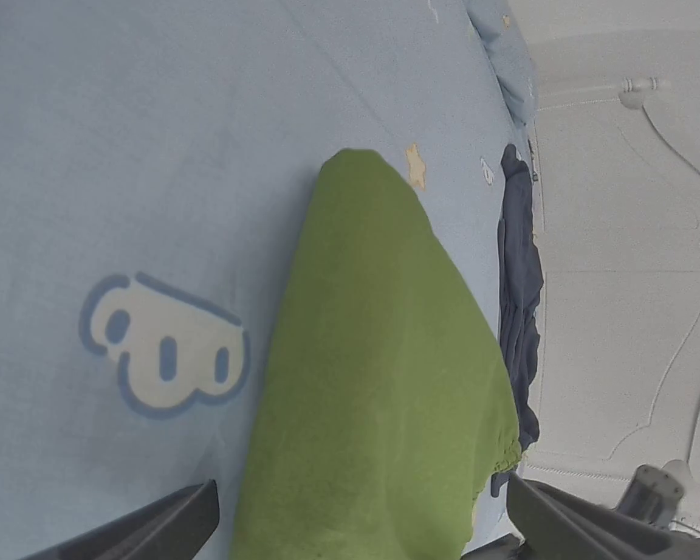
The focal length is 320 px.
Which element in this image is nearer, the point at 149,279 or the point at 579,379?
the point at 149,279

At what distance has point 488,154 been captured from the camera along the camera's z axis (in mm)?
433

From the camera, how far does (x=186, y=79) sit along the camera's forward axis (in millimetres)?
89

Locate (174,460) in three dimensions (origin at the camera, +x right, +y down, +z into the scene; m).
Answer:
(-0.053, 0.052, 0.077)

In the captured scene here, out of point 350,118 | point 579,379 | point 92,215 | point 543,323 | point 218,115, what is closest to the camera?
point 92,215

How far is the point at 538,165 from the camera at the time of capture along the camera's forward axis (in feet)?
3.15

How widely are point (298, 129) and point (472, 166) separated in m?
0.28

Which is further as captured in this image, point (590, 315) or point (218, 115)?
point (590, 315)

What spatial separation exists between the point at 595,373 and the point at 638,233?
16.46 inches

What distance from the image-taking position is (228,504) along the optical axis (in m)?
0.09

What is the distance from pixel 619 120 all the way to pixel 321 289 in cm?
129.7

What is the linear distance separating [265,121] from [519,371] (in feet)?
1.91

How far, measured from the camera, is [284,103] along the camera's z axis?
0.12 m

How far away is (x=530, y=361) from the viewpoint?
0.55 meters

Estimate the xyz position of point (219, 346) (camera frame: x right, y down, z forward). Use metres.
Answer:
(-0.042, 0.020, 0.095)

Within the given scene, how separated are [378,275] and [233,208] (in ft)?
0.17

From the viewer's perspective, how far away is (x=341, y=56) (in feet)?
0.52

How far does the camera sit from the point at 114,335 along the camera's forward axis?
7.0 centimetres

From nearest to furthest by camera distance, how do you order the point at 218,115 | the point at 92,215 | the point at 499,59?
the point at 92,215, the point at 218,115, the point at 499,59

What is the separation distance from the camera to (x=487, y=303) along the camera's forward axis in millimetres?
380

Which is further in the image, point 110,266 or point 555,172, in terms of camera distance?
point 555,172

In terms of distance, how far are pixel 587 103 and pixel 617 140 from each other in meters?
0.21

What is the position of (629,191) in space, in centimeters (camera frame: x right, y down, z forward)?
(81.9, -29.6, 73.3)
